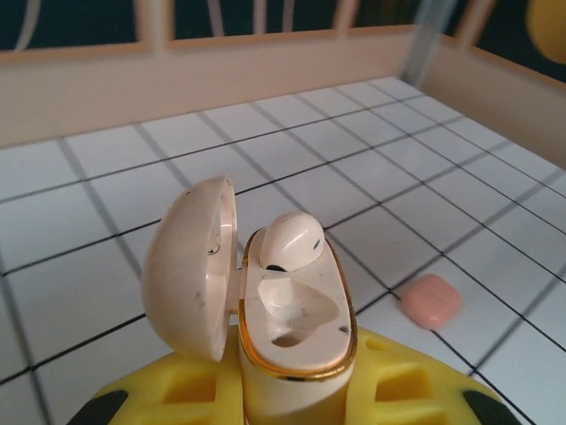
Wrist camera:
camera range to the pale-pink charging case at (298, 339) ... 7cm
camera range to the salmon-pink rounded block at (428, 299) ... 36cm
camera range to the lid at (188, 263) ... 6cm
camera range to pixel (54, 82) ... 44cm
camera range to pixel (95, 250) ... 36cm
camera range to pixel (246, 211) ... 44cm
